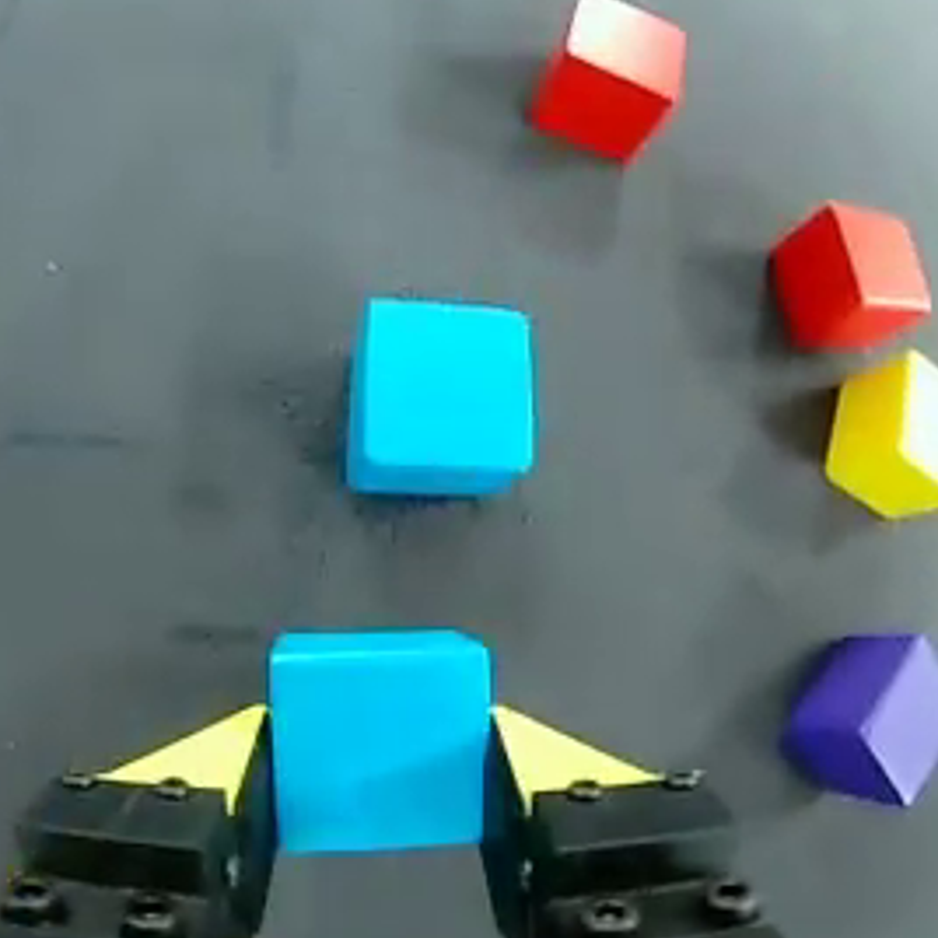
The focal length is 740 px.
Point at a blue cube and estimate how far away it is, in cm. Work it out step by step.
Pixel: (439, 372)
Opposite edges: (351, 397), (533, 397)
Span in pixels = 533 - 351 = 182 px
Real span: about 3.3 cm
Depth = focal length * real span / span in pixels = 740 * 3.3 / 182 = 13.4 cm
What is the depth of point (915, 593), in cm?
16.8
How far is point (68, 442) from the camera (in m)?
0.148
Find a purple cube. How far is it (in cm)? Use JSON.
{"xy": [876, 712], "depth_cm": 12.7}
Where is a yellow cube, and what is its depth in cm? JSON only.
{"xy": [908, 425], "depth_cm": 14.4}
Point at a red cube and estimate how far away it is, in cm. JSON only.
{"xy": [610, 82], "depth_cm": 15.8}
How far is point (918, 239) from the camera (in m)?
0.200
